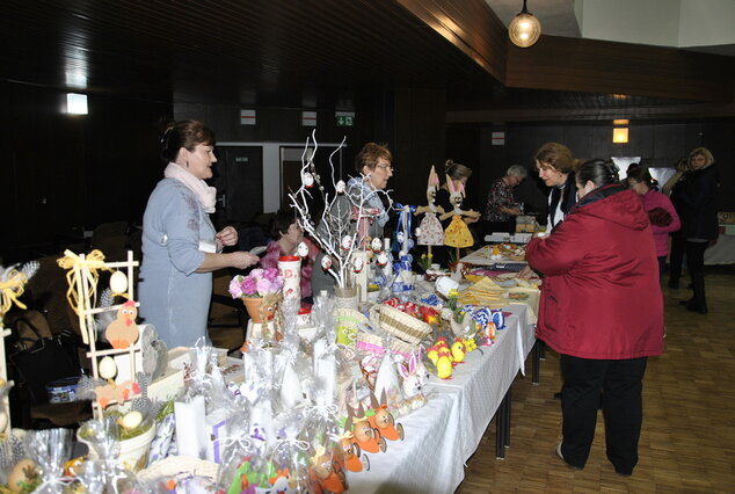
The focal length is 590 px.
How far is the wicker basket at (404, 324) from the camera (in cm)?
224.8
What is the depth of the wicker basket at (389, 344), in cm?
219.4
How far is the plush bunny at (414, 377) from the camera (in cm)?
201.0
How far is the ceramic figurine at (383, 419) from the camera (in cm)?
166.3
